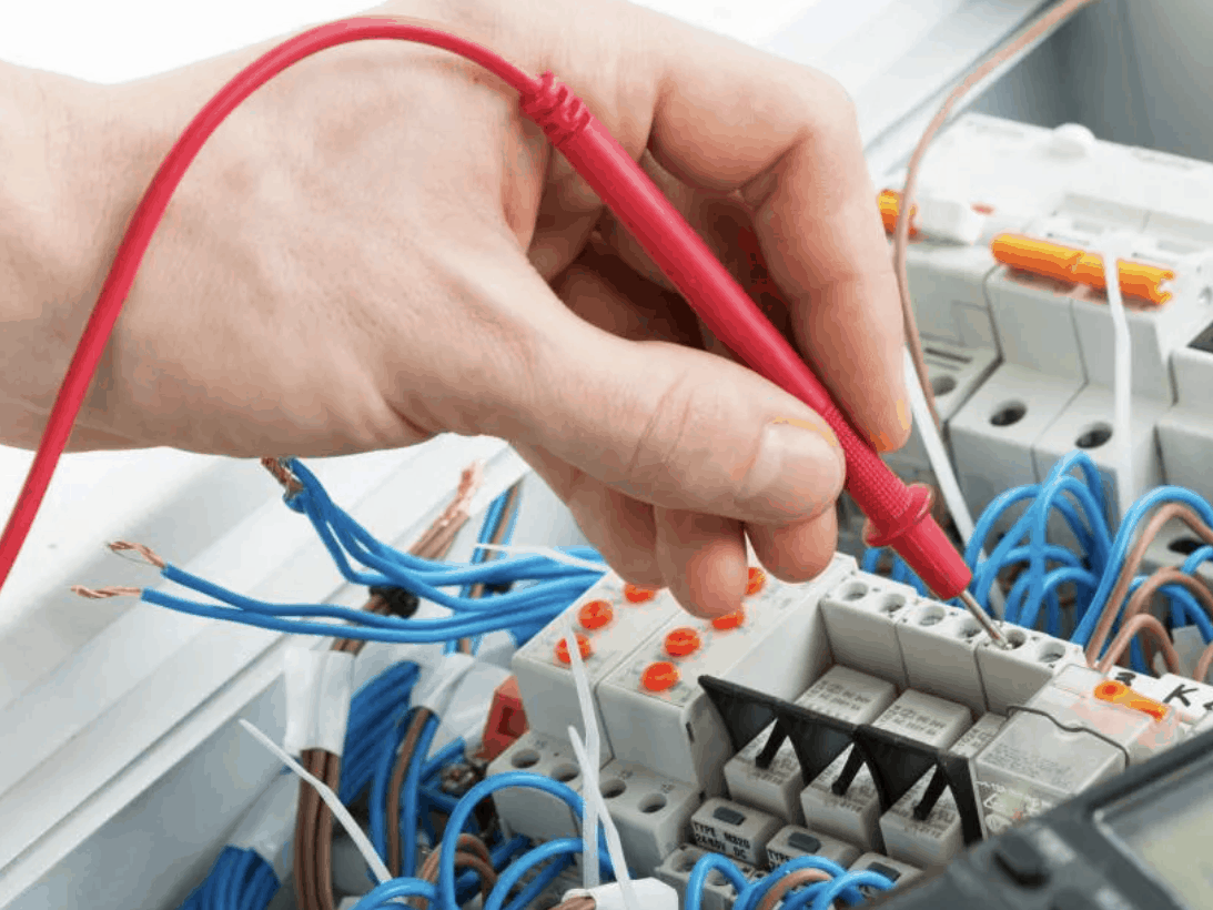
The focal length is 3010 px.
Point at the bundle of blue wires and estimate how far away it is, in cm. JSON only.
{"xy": [406, 575], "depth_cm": 68.4}
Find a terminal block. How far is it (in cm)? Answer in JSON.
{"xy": [938, 646], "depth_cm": 65.4}
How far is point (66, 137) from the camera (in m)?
0.564
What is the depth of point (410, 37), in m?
0.552
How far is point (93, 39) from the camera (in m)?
0.778
